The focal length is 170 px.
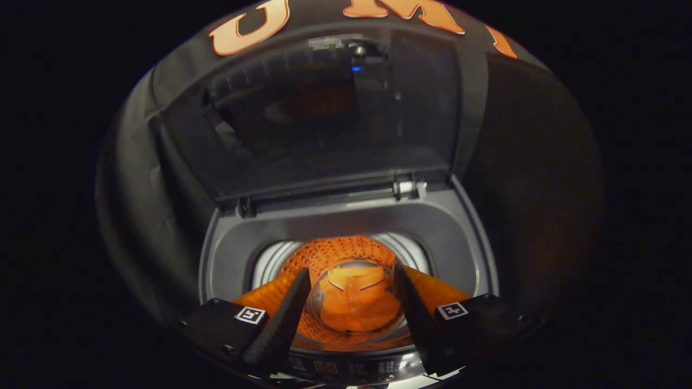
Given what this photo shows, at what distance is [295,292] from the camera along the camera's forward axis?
10.1 cm

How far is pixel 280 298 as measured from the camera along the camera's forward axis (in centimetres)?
8.8

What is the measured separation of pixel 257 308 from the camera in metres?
0.070

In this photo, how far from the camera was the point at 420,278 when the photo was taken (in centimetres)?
11.0

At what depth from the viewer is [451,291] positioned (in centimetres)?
8.4

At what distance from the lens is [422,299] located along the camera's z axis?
82mm
